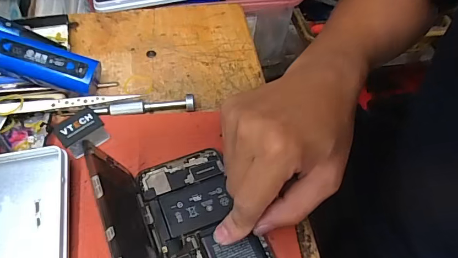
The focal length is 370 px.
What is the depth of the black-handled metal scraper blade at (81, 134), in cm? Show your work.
Edge pixels: (61, 144), (102, 120)
Actual span ≈ 4.3 cm
Apparent span = √((102 - 61)² + (144 - 120)²) = 48 px
Depth = focal length · actual span / apparent span = 370 · 4.3 / 48 = 33.1 cm
